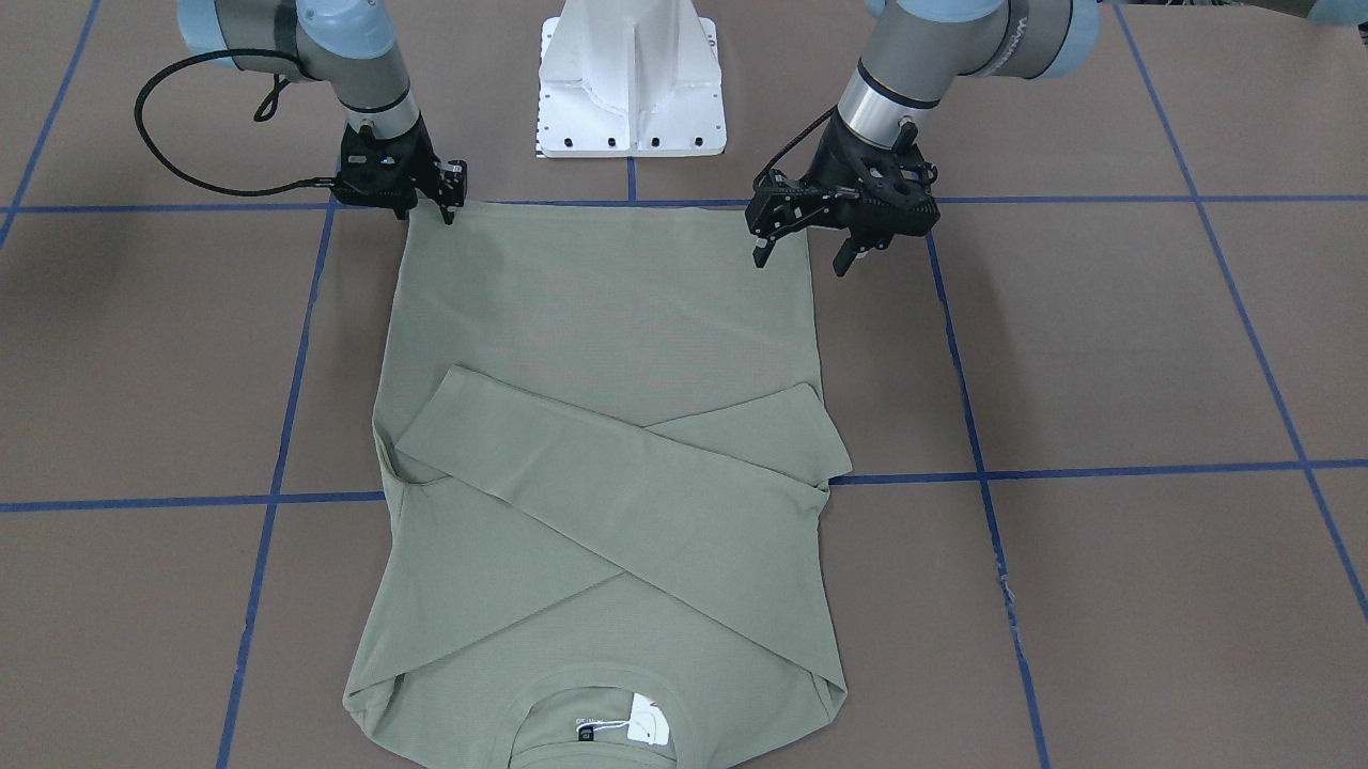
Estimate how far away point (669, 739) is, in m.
0.72
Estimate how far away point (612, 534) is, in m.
0.81
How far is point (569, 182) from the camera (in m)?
1.01
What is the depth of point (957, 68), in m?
0.57
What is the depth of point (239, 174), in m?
0.99
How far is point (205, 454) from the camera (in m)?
0.83
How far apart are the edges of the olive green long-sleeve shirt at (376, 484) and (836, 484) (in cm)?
51.0
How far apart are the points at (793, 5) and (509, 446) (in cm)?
84.5
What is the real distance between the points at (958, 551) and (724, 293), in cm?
41.5
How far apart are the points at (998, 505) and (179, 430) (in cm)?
93.8
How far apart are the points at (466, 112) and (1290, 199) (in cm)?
119.1
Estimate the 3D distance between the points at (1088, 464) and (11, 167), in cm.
142.2
